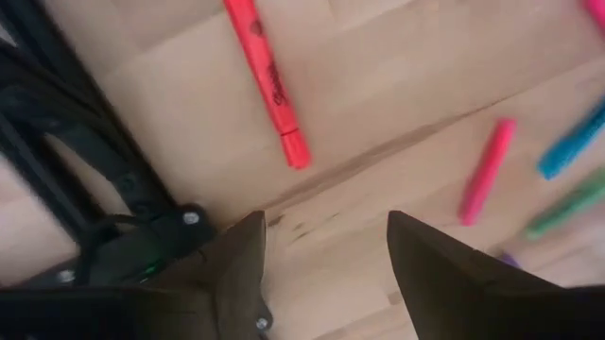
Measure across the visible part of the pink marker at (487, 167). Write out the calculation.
True size: about 9.0 cm
Edge pixels: (462, 223), (510, 119)
Size in pixels = sqrt((510 - 462)^2 + (223 - 119)^2) = 115 px
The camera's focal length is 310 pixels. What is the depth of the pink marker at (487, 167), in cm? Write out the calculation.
Distance from the camera = focal length * true size / size in pixels = 310 * 9.0 / 115 = 24.3 cm
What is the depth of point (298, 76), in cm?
21.4
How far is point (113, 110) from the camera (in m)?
0.212
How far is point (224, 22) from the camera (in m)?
0.201
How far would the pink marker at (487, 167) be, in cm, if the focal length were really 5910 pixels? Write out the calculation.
Distance from the camera = focal length * true size / size in pixels = 5910 * 9.0 / 115 = 462.5 cm
